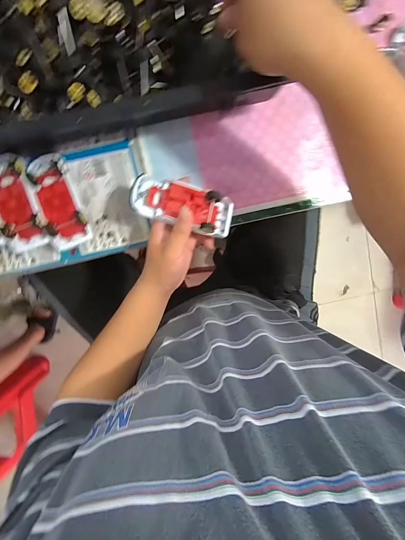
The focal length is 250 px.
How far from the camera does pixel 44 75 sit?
286 mm

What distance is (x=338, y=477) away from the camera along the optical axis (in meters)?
0.153

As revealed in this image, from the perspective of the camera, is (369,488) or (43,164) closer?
(369,488)

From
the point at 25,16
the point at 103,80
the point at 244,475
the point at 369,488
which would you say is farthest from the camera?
the point at 103,80

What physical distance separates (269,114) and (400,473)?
415 millimetres

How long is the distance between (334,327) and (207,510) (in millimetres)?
1199

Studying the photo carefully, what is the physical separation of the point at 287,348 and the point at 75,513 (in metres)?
0.224

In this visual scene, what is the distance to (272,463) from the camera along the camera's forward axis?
6.86 inches

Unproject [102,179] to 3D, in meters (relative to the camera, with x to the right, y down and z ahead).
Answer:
(-0.149, -0.133, 0.371)

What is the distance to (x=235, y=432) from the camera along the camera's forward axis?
7.98 inches

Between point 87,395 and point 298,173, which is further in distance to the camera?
point 298,173

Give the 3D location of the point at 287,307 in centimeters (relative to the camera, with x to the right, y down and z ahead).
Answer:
(16.1, 7.1, 47.3)

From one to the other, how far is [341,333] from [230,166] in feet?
3.535

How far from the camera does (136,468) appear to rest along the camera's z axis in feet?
0.647

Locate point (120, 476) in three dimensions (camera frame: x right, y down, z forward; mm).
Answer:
(-63, 160, 195)

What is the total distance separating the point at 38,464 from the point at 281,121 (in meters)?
0.529

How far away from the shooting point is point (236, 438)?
0.197m

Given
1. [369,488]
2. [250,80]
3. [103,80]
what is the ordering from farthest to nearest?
[250,80]
[103,80]
[369,488]

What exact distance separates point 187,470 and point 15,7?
1.437 feet

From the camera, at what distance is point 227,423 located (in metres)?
0.213

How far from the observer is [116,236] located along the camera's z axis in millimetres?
385

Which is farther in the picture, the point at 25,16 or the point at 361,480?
the point at 25,16

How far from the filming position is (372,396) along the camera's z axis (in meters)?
0.191
